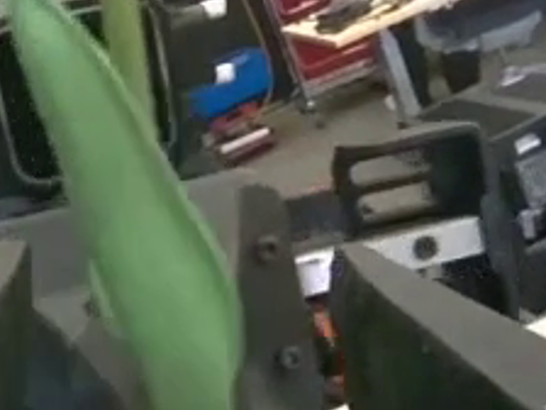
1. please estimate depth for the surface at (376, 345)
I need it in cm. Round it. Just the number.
10
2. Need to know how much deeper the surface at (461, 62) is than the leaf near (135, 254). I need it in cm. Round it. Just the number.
355
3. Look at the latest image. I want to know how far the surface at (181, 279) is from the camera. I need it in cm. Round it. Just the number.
10
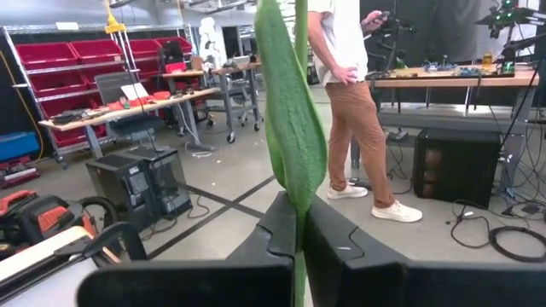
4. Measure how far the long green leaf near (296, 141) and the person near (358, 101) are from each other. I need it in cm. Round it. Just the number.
171
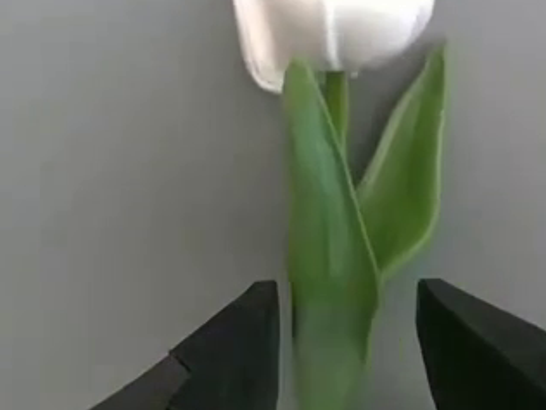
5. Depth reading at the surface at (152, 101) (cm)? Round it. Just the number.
11
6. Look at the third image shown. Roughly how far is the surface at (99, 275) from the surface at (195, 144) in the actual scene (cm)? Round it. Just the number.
3
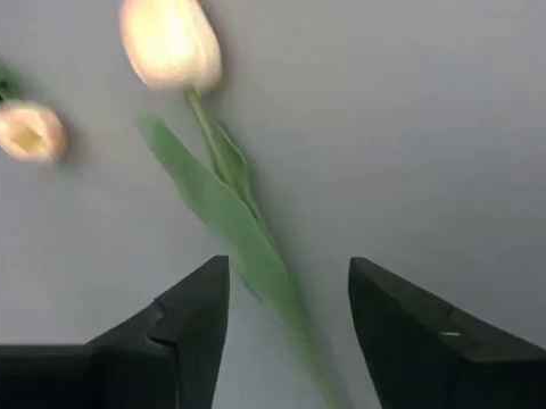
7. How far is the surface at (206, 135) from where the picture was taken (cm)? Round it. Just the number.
15
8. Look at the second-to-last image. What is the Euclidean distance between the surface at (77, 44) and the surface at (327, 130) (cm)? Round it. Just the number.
5
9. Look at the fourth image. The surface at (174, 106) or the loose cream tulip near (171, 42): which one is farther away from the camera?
surface at (174, 106)
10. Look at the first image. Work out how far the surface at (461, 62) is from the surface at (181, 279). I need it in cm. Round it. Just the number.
369
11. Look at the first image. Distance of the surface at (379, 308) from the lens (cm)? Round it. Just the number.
10
